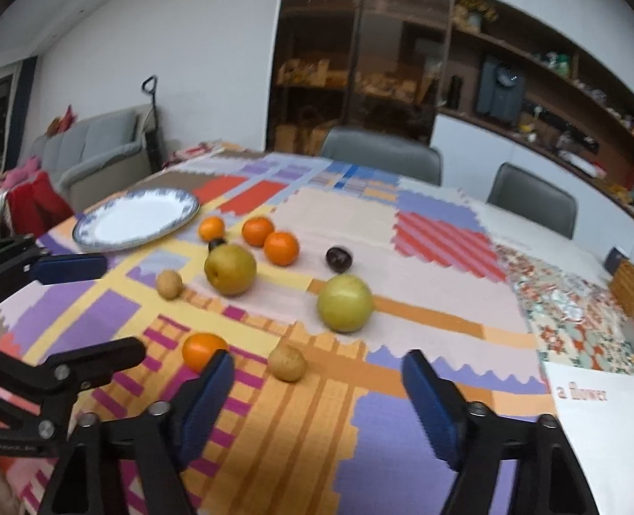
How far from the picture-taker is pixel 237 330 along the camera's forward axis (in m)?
0.22

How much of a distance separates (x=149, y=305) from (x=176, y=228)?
154mm

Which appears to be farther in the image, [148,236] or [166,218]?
[166,218]

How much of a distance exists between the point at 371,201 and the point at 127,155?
2.01 metres

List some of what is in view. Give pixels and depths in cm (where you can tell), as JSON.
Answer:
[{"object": "empty blue-rimmed plate", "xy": [136, 214], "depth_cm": 37.5}, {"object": "brown pear", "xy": [230, 268], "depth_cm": 23.0}, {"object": "green pear", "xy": [344, 303], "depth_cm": 21.5}, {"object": "sofa", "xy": [96, 149]}]

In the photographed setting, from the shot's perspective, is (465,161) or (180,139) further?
(180,139)

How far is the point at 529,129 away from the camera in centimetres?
109.2

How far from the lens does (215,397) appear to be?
0.09 m

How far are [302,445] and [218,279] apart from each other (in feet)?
0.51

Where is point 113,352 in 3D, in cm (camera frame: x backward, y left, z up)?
(-9.6, 9.4, -4.2)

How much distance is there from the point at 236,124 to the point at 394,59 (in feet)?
3.61

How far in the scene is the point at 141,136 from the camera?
1.75 m

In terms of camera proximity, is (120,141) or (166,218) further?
(120,141)

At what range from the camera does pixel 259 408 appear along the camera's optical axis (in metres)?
0.16

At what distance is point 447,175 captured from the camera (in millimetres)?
1118

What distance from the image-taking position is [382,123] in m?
1.32

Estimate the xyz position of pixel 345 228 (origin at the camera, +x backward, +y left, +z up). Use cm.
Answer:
(-39.9, -4.1, 4.2)

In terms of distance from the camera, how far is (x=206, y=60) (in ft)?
4.76
